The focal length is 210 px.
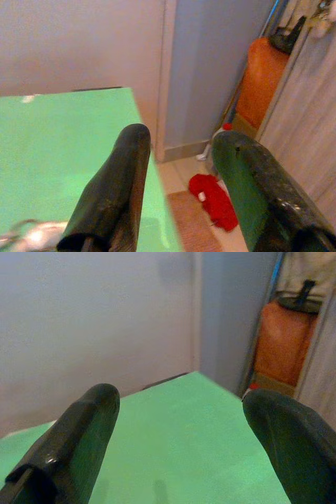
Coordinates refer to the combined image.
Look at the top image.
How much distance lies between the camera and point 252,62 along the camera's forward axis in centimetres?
76.9

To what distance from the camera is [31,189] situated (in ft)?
0.916

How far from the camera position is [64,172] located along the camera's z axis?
30.8cm

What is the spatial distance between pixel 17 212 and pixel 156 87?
25.10 inches

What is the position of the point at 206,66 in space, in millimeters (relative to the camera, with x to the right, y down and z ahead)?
(157, -221, 827)

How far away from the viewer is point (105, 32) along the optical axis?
0.656 m

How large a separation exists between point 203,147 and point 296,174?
19.60 inches

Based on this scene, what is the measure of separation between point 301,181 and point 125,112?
1.634 ft

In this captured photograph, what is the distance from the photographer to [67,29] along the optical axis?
24.41 inches

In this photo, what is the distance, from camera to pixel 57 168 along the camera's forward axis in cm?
31.3

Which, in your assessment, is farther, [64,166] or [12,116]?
[12,116]

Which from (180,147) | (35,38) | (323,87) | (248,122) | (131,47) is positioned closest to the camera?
(323,87)

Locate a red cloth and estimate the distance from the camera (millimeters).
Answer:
(212, 199), 848 millimeters

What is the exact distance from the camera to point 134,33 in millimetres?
685

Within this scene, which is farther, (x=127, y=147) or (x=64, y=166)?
(x=64, y=166)

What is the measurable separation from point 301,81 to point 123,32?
53.0 centimetres

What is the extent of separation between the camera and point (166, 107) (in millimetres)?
866

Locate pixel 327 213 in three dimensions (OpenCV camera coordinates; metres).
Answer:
(0.393, 0.222, 0.514)
